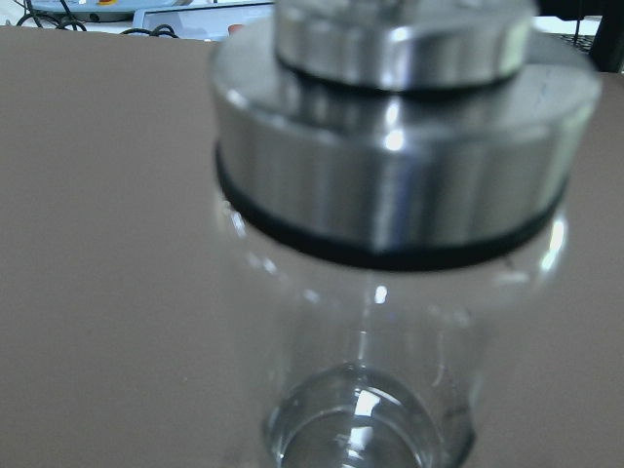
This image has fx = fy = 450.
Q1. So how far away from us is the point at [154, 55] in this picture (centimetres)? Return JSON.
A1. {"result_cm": 49}

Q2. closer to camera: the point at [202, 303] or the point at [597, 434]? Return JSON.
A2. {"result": "point at [597, 434]"}

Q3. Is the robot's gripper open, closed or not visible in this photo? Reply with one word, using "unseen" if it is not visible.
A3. Unseen

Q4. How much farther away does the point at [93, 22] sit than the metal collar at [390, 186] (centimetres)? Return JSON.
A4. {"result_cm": 61}

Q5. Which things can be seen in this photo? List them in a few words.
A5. Clear container with metallic lid, brown surface, dark cables

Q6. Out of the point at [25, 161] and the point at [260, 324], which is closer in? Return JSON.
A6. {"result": "point at [260, 324]"}

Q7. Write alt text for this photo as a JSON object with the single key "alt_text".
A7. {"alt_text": "Close-up of a clear container with a shiny metallic lid on a brown surface, with dark cables in the background"}

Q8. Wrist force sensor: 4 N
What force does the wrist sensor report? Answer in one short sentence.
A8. The wrist sensor reports a force of 4 N.

